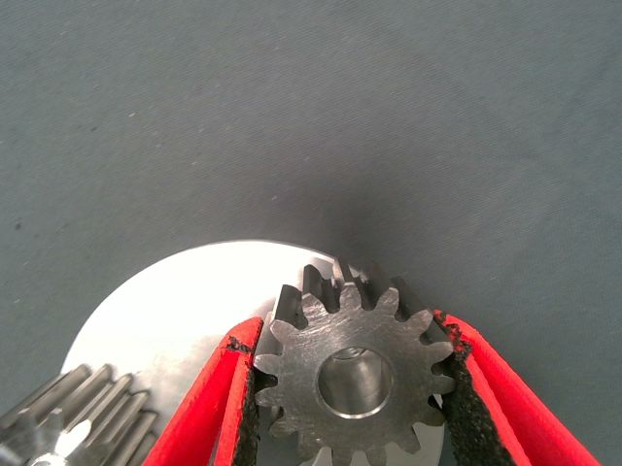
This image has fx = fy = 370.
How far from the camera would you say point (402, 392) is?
Depth: 7.6 centimetres.
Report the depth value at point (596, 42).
12.4 centimetres.
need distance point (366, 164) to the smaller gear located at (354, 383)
Approximately 7.1 centimetres.
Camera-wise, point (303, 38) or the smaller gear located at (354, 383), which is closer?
The smaller gear located at (354, 383) is closest.
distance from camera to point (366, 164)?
Point (366, 164) sits about 12.6 centimetres away.
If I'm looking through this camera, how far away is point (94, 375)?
Its depth is about 11.7 centimetres.
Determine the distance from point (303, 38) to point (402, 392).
My estimate is 10.6 centimetres.
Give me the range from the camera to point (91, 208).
I'd say 12.2 centimetres.
